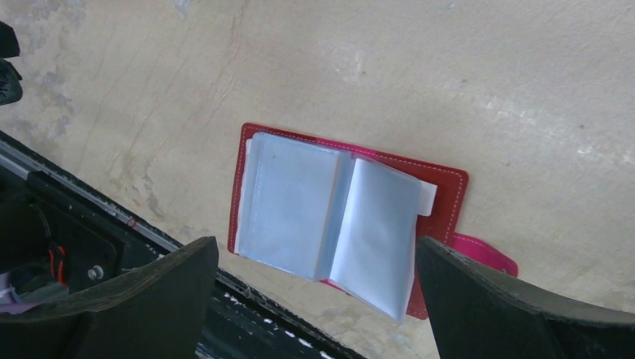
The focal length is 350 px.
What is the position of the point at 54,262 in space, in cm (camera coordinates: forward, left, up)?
(33.7, 25.4, -8.0)

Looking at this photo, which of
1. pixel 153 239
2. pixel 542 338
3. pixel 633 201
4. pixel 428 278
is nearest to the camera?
pixel 542 338

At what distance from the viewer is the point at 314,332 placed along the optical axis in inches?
10.77

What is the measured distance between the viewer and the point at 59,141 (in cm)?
32.9

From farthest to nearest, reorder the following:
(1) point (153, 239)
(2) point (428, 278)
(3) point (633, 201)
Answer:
(1) point (153, 239) → (3) point (633, 201) → (2) point (428, 278)

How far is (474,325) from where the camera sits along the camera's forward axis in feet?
0.303

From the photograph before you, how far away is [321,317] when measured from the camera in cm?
26.8

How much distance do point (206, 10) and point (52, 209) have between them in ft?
0.778

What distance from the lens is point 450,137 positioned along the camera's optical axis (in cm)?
21.7

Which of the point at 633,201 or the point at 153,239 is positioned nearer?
the point at 633,201

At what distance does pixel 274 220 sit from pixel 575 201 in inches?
7.38

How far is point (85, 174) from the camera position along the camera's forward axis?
12.80 inches

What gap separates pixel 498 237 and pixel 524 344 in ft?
0.536

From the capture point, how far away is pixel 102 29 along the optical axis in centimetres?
29.1

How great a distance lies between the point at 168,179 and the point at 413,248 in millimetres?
203

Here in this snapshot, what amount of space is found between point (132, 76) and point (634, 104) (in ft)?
1.113

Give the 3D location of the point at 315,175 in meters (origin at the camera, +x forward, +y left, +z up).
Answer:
(0.238, 0.002, 0.003)

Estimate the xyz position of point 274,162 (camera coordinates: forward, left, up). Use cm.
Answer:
(24.6, 3.0, 1.2)

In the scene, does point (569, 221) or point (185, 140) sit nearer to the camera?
point (569, 221)

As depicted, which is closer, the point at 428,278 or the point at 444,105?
the point at 428,278

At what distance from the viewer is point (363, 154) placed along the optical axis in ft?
0.766

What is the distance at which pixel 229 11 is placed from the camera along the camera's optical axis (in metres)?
0.252

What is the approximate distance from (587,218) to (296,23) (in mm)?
216
